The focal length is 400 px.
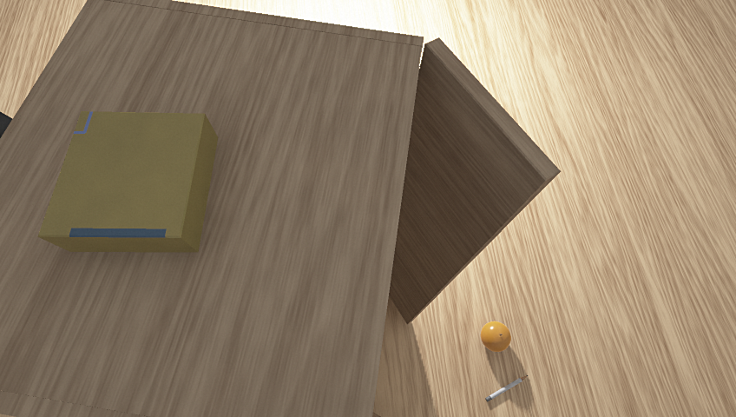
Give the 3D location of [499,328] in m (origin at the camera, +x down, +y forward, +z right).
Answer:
(0.266, 0.879, 0.291)

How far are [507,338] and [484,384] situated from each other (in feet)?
0.385

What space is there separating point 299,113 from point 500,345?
0.773m

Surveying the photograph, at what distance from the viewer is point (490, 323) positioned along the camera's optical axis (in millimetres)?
896

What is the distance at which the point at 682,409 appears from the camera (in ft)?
2.891

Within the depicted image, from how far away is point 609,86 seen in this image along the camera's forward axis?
4.083 feet

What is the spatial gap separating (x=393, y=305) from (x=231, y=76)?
2.477ft

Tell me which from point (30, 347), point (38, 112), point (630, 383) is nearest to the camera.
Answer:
point (30, 347)

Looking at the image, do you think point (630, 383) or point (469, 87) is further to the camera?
point (630, 383)

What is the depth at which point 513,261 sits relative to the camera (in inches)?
39.55

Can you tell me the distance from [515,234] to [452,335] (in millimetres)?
315

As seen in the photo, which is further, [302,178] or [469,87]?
[469,87]

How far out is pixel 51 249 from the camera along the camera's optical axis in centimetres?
23.3

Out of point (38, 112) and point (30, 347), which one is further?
point (38, 112)

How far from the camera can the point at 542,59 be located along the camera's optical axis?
127.9 cm

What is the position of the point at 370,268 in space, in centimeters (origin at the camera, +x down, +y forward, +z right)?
(3.6, 23.5, 0.1)

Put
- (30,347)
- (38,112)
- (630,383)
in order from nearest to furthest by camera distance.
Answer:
(30,347) < (38,112) < (630,383)

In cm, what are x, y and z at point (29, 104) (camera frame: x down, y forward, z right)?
(-7.1, 27.2, -23.2)

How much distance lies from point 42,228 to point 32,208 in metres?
0.048

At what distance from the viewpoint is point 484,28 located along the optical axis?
1.325m

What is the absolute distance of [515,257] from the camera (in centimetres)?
100.8

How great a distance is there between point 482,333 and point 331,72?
2.521 ft

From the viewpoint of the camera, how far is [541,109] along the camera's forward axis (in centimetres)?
119.8
